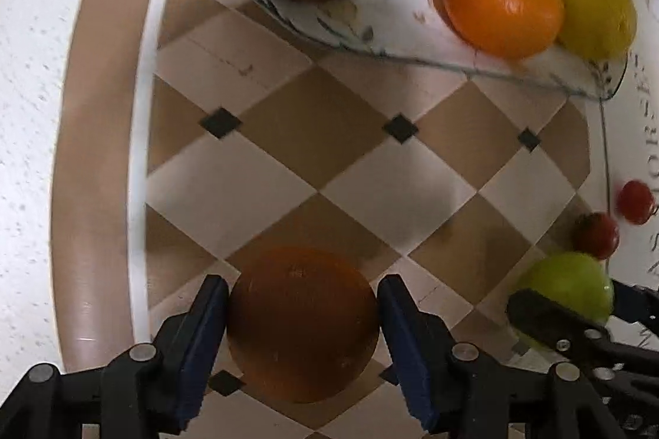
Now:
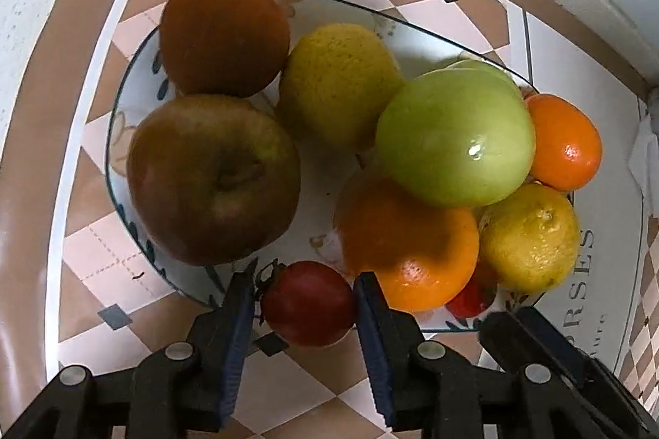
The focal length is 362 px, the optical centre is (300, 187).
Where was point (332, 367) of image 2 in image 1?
[466, 155]
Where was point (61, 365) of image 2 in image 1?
[148, 208]
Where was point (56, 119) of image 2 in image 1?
out of view
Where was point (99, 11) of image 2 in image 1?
out of view
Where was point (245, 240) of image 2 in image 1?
out of view
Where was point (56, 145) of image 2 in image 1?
out of view
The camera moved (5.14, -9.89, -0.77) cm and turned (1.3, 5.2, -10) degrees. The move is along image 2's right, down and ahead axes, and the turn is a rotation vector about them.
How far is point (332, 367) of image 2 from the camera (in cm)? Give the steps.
In image 1: (466, 155)
Lens distortion: too large to triangulate
Estimated depth: about 18.3 cm
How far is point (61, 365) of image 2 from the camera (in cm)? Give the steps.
In image 1: (148, 208)
Lens distortion: too large to triangulate
Estimated depth: about 15.0 cm
